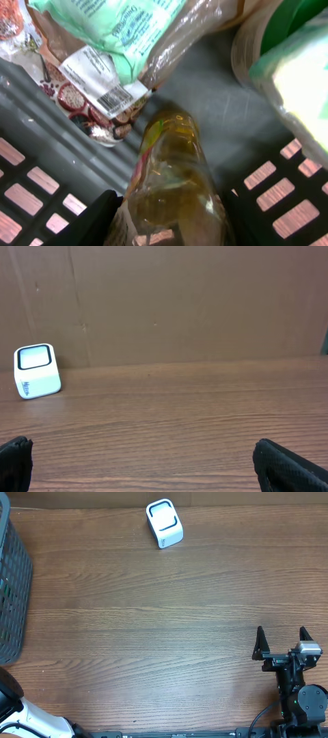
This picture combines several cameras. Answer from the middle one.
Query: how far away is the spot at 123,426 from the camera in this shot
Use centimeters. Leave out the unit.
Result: 39.2
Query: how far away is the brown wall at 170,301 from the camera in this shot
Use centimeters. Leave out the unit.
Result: 57.4
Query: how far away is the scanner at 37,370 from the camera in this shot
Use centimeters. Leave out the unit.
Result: 47.1
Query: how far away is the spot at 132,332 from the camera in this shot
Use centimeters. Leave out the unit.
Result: 60.3
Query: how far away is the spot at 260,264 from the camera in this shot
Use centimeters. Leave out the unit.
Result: 54.9
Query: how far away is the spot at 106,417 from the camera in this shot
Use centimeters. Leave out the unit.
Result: 41.8
